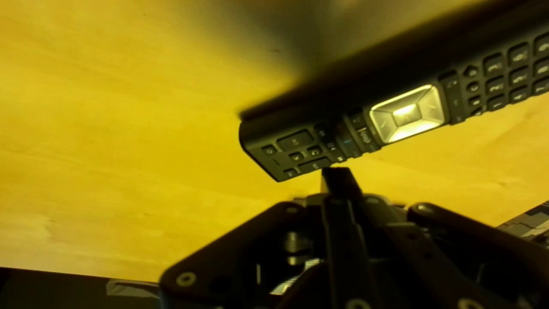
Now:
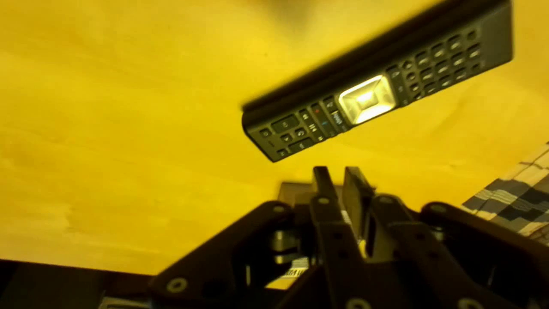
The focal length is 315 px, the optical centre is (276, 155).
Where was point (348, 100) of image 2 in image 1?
[381, 114]
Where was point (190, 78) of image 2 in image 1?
[174, 81]
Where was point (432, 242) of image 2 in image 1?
on the gripper
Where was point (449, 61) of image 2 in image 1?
[531, 68]
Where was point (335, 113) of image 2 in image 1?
[363, 130]
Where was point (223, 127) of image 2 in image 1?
[219, 138]
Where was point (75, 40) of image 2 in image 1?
[19, 30]
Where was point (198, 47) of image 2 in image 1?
[182, 42]
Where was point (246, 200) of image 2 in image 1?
[248, 215]
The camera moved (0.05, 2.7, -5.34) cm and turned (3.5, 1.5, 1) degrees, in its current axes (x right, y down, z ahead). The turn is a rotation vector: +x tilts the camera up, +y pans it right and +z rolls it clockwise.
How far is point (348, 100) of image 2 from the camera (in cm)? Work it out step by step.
In image 1: (381, 114)
Lens distortion: small
Corrected for the turn = (381, 114) rotated by (-3.5, -1.5, -1) degrees = (371, 132)
Disparity in y = 132 − 100 = 32 px
Pixels from centre = 132 − 155 = -23 px
Depth = (focal length × move down − pixels from centre × move ahead) ÷ disparity = (315 × 2.7 − (-23) × (-5.34)) ÷ 32 = (850.5 − 122.82) ÷ 32 = 727.68 ÷ 32 = 22.7 cm
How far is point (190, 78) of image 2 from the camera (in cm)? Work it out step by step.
In image 1: (174, 81)
Lens distortion: small
Corrected for the turn = (174, 81) rotated by (-3.5, -1.5, -1) degrees = (165, 102)
Disparity in x = 165 − 190 = -25 px
Pixels from centre = 165 − 276 = -111 px
Depth = (focal length × move right − pixels from centre × move ahead) ÷ disparity = (315 × 0.05 − (-111) × (-5.34)) ÷ (-25) = (15.75 − 592.74) ÷ (-25) = -576.99 ÷ (-25) = 23.1 cm
